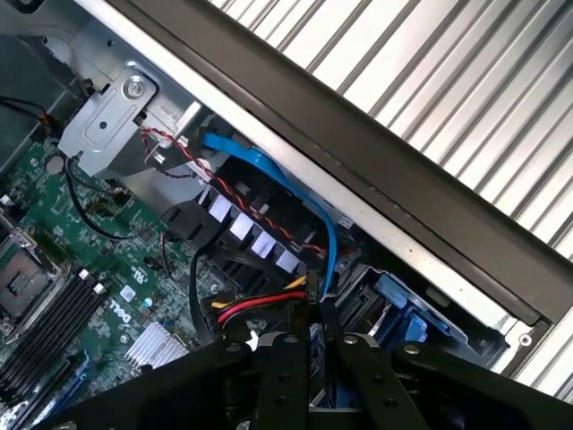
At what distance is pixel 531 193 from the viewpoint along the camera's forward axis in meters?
0.33

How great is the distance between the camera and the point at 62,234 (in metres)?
0.36

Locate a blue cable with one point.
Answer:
(269, 170)

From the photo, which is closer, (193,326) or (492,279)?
(492,279)

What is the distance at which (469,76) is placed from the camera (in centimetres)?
34.1

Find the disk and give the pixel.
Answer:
(398,309)

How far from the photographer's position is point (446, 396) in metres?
0.09

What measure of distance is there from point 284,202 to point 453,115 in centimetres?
21.1

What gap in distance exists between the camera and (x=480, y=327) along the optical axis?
163 mm

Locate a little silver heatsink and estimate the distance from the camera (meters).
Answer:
[157, 345], 0.324 meters

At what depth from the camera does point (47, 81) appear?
0.33 metres

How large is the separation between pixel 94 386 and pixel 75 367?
0.03 meters

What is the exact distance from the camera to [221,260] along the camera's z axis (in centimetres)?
25.5

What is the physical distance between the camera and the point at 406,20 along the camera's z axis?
13.89 inches

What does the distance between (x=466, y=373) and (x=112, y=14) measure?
23.9 cm

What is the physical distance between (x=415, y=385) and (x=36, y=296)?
0.38 metres

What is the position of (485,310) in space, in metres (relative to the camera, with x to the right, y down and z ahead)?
(0.090, 0.041, 0.157)

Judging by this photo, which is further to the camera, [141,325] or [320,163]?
[141,325]

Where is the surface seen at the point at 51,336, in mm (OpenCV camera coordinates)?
(-231, 116, 343)

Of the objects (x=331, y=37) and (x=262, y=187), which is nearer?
(x=262, y=187)
